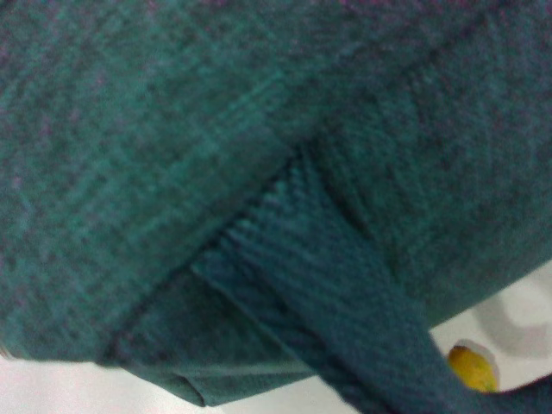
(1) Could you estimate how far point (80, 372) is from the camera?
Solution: 9.9 inches.
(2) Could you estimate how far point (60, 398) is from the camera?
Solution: 9.9 inches.
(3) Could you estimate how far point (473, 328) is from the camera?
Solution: 9.0 inches.
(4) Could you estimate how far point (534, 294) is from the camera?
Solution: 9.0 inches.
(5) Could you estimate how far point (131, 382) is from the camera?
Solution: 9.7 inches.
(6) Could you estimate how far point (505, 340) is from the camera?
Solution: 8.9 inches.
